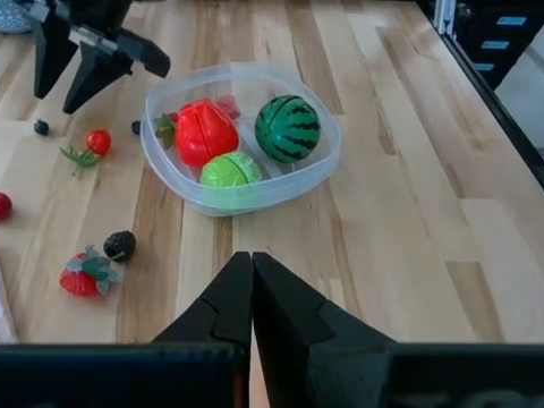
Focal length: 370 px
How much further along its pointing direction must the tool tip go to reach the level of the blackberry, in inches? Leave out the unit.
6.7
How far ahead of the fingertips, along the approach axis, is the green apple near (230, 172), in inches? Leave out the unit.
7.7
My fingers vs the red apple near (204, 130): how far apart, left to right, in inches? Leave out the unit. Count right as positive.
-1.1
What horizontal-and-vertical displacement aligns the gripper with the striped melon, in inches? Leave out the unit. Positive means right and up.
[+1.8, +0.5]
the move, not forward, that aims the claw at the strawberry, in inches? Leave out the unit. Positive means right and up.
[-4.6, -3.5]
How much left-right adjustment before the fingers are lined up with the blackberry, in inches? Leave out the unit. Use signs: + is right.
-3.7
